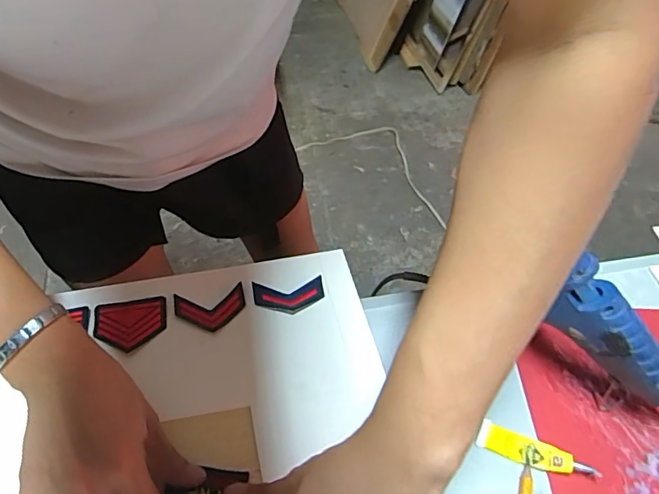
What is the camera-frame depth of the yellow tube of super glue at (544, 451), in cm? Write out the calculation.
Edge pixels: (480, 429), (600, 477)
Real size across the view ≈ 9.5 cm
Apparent size = √((600 - 480)² + (477 - 429)²) = 129 px
Focal length ≈ 490 px
Depth = focal length × real size / apparent size = 490 × 9.5 / 129 = 36.1 cm
